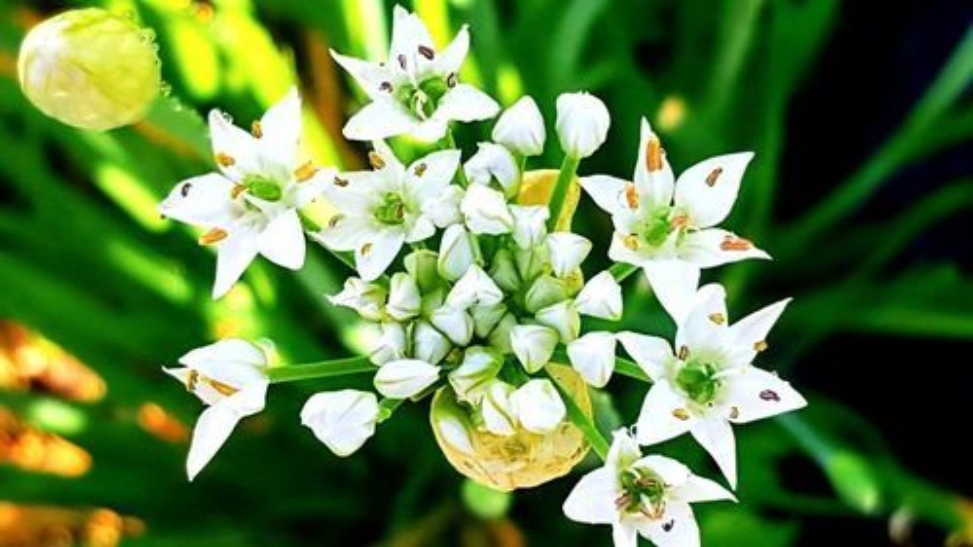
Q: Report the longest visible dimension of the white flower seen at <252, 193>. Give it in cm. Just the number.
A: 1.4
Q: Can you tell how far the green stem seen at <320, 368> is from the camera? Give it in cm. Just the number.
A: 14.5
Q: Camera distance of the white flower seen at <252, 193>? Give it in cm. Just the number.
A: 15.2
